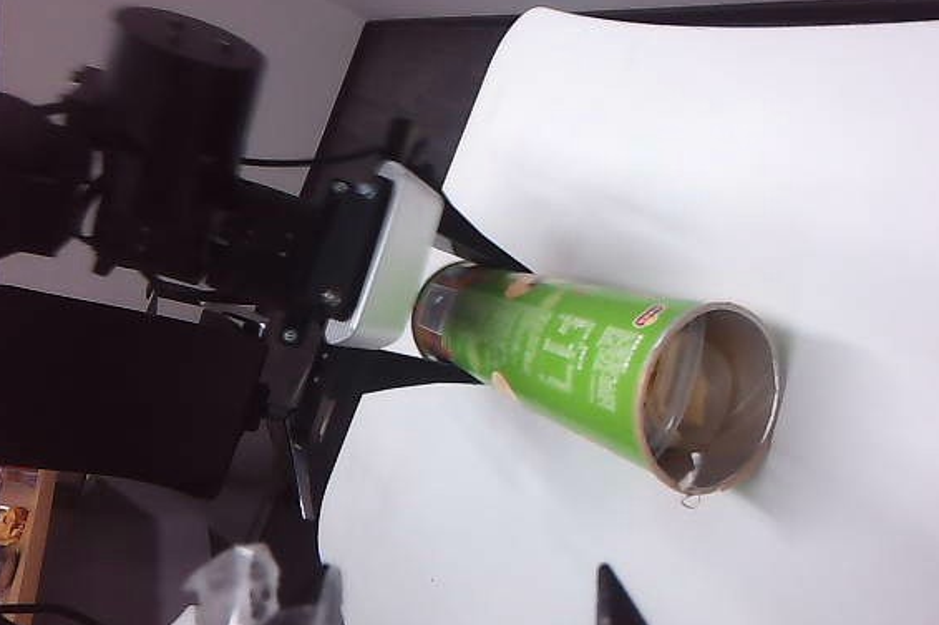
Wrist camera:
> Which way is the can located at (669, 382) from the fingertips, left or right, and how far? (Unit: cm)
For the can located at (669, 382): 5.5 cm right.
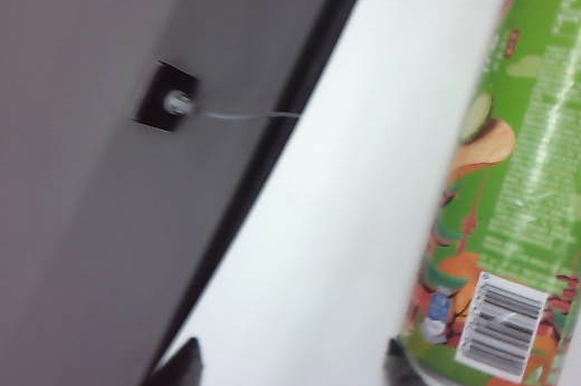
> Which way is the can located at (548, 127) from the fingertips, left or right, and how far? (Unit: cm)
For the can located at (548, 127): 8.7 cm right.
